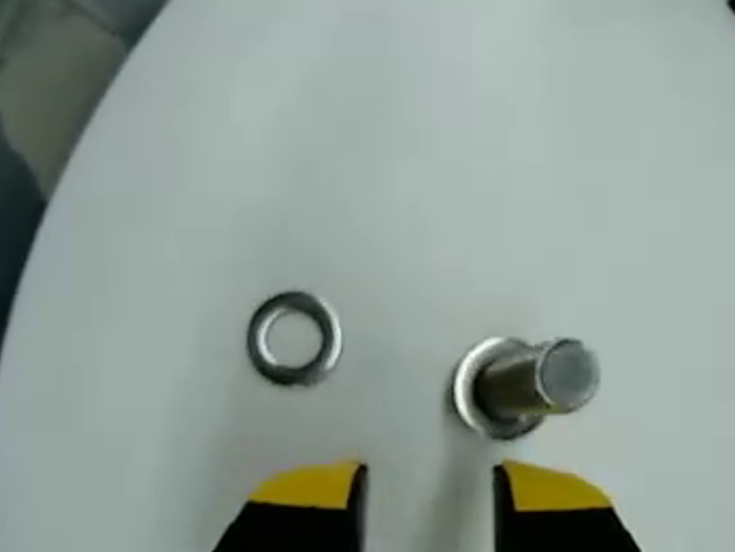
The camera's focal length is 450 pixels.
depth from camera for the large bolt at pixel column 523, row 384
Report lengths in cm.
10.6cm
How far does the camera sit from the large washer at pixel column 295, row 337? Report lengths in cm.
16.6cm
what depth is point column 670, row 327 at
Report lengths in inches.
6.5in
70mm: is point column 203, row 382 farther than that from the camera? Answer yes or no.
yes
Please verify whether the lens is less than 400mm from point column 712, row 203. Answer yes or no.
yes
